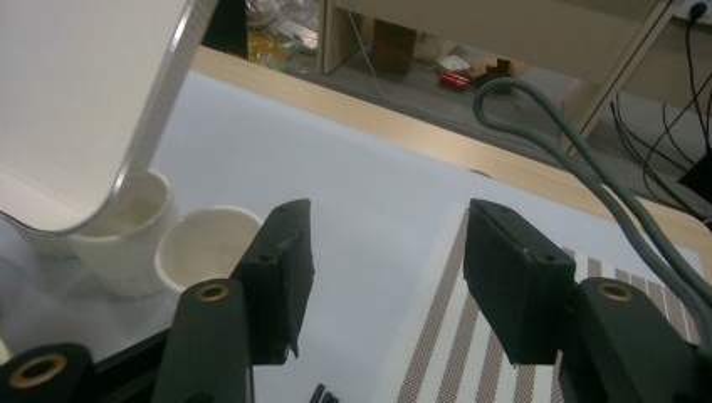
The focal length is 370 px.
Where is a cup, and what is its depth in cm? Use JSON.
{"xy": [115, 245], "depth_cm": 20.4}
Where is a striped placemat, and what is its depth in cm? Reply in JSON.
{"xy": [449, 365], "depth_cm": 24.1}
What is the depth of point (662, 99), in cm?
130.0
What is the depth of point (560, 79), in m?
2.092
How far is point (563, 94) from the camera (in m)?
1.991
